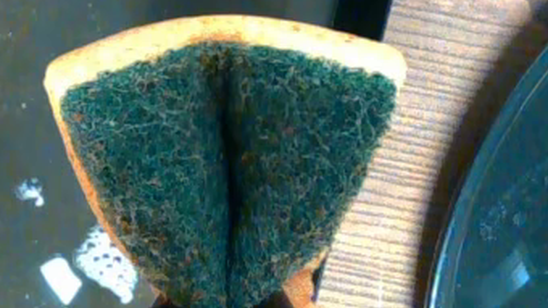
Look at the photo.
### Distance of the spot at pixel (302,258) from camera < 14 cm? Return a boolean.
true

### Which one is more distant from the lens: the spot at pixel (208,178) or the spot at pixel (523,160)?
spot at pixel (523,160)

### Estimate depth: the spot at pixel (347,4). I need it in cm.
20.2

### What's the distance from my viewpoint to the spot at pixel (202,224)? I need it in cm.
7.7

